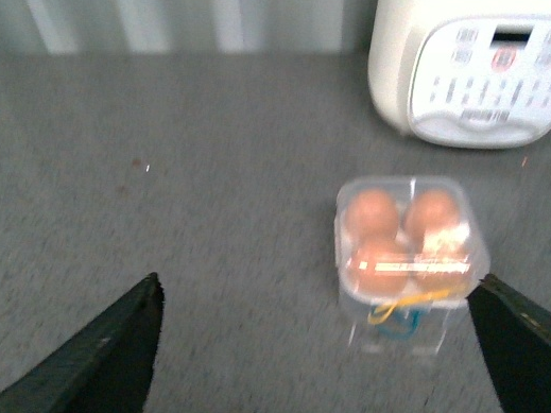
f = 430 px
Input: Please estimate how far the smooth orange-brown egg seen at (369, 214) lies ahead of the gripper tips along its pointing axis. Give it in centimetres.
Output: Along the gripper's pointing direction, the smooth orange-brown egg seen at (369, 214) lies ahead of the fingertips by 18.9cm.
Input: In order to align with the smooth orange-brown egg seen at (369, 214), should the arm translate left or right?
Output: Aligning the TCP with the smooth orange-brown egg seen at (369, 214) requires a shift to the right.
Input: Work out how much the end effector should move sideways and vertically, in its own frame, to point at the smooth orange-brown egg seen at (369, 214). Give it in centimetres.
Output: The sideways and vertical offset from the gripper's axis to the smooth orange-brown egg seen at (369, 214) is 6.0cm right and 9.6cm down.
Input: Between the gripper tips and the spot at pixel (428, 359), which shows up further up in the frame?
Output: The gripper tips are further up in the frame.
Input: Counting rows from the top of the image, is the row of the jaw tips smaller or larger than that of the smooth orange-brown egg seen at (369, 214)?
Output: The row number is larger for the jaw tips.
